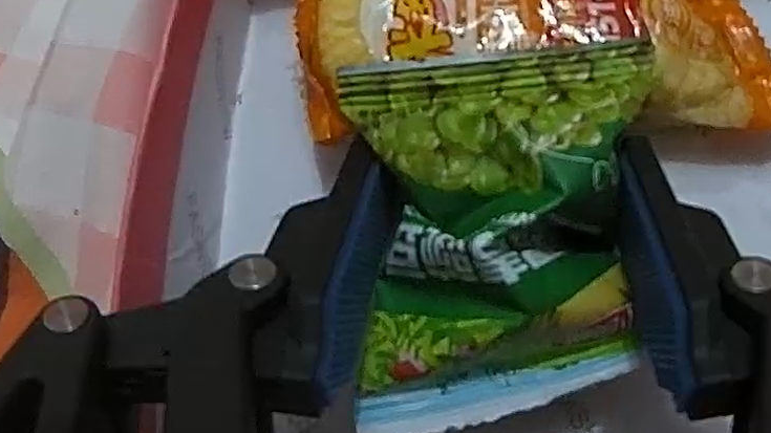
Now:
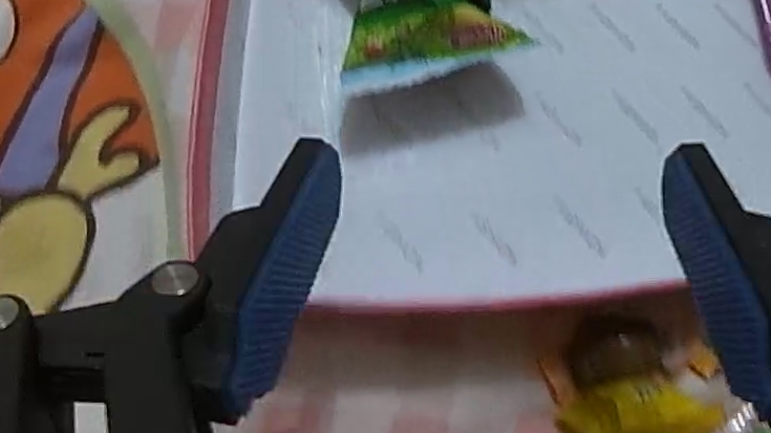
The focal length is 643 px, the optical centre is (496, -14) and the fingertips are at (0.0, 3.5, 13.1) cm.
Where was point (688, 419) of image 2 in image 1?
out of view
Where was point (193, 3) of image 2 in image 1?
[112, 234]
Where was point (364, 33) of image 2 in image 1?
[392, 330]
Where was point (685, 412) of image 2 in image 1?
out of view
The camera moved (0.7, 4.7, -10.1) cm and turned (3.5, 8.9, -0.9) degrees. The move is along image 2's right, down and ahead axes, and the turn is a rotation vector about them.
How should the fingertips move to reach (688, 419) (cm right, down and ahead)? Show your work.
Match in image 1: out of view, so can't triangulate
Depth by eye ~ 12.0 cm
Right of the camera ~ 4.5 cm
Down from the camera ~ 10.1 cm
From the fingertips = (right, down, depth) - fingertips = (4.5, 10.1, 12.0) - (0.0, 3.5, 13.1) = (4.5, 6.6, -1.1) cm
Between the fingers? no
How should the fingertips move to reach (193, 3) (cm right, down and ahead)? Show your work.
Match in image 1: (112, 234)
Lens distortion: too large to triangulate
Depth by eye ~ 18.7 cm
Right of the camera ~ -9.5 cm
Down from the camera ~ 0.5 cm
From the fingertips = (right, down, depth) - fingertips = (-9.5, 0.5, 18.7) - (0.0, 3.5, 13.1) = (-9.5, -3.0, 5.6) cm
Between the fingers? no
